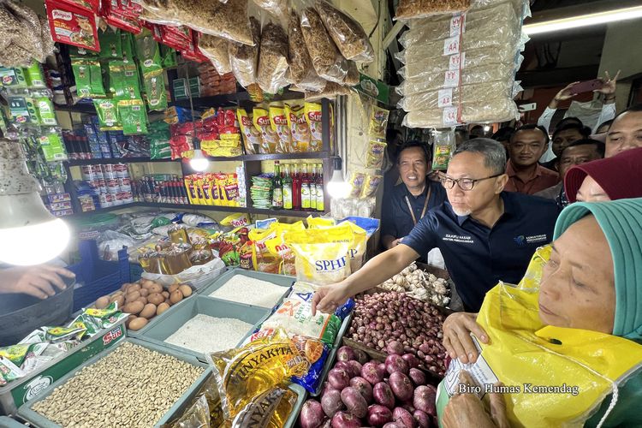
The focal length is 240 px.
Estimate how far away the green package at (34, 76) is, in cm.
212.1
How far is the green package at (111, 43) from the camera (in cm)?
238.5
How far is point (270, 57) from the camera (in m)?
1.295
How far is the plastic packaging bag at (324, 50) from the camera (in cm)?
123.1
